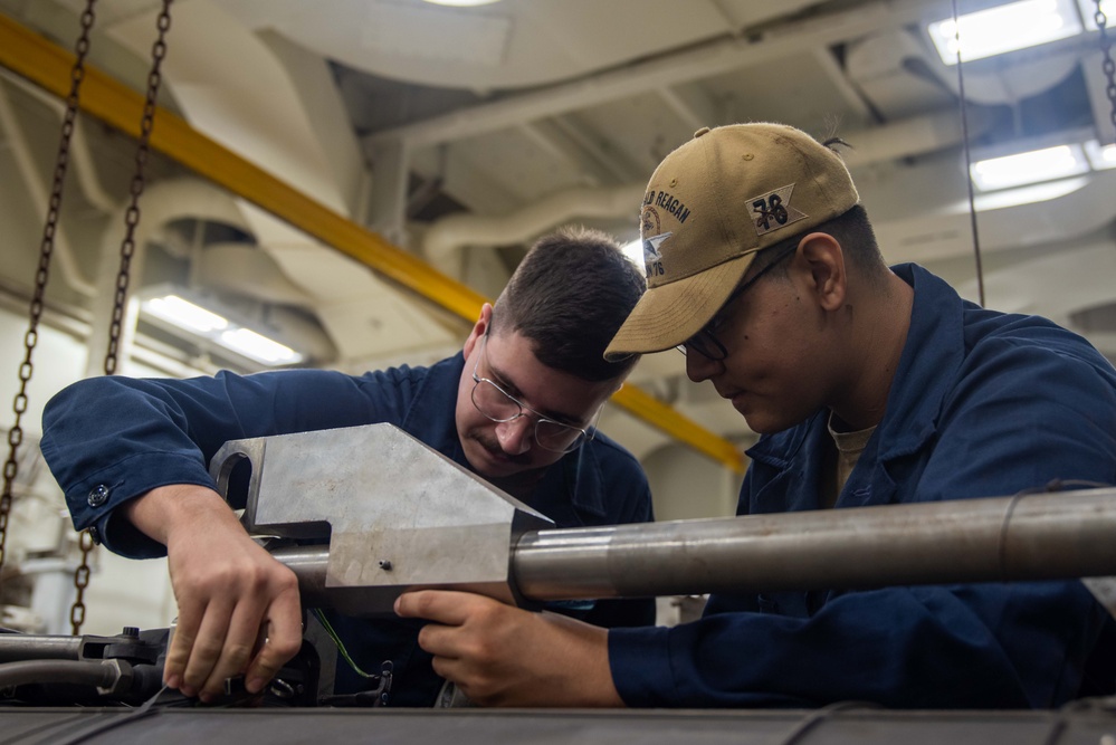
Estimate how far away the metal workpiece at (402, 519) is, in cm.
99.0
